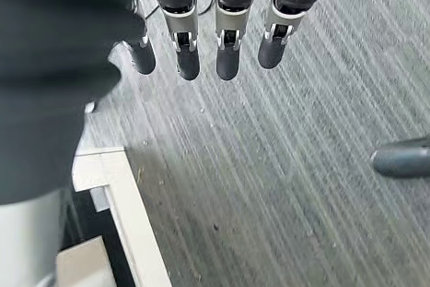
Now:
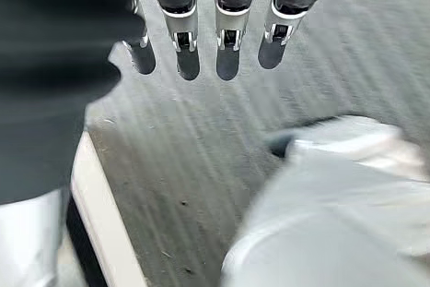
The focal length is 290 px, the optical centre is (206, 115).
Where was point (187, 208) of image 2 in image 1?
[219, 232]
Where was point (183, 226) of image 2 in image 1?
[215, 250]
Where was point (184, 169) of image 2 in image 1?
[217, 193]
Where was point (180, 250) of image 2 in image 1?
[211, 273]
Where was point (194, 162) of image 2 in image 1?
[228, 188]
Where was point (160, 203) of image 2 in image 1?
[193, 225]
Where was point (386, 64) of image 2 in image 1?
out of view
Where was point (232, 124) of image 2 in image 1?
[266, 152]
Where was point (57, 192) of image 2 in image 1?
on the gripper
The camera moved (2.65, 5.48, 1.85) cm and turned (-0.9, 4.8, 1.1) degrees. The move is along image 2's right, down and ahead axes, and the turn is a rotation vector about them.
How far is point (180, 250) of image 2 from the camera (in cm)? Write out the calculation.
Same point in image 1: (211, 273)
Lens distortion: small
With the camera's turn undone = (211, 273) rotated by (0.9, -4.8, -1.1) degrees = (190, 267)
Disparity in y = 267 − 250 = 17 px
Pixels from centre = 267 − 115 = 152 px
Depth = (focal length × move down − pixels from centre × move ahead) / disparity = (290 × 5.48 − 152 × 1.85) / 17 = (1589.2 − 281.2) / 17 = 1308 / 17 = 76.9 cm
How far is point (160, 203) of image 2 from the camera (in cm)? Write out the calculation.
Same point in image 1: (193, 225)
Lens distortion: small
With the camera's turn undone = (193, 225) rotated by (0.9, -4.8, -1.1) degrees = (171, 221)
Disparity in y = 221 − 203 = 18 px
Pixels from centre = 221 − 115 = 106 px
Depth = (focal length × move down − pixels from centre × move ahead) / disparity = (290 × 5.48 − 106 × 1.85) / 18 = (1589.2 − 196.1) / 18 = 1393.1 / 18 = 77.4 cm
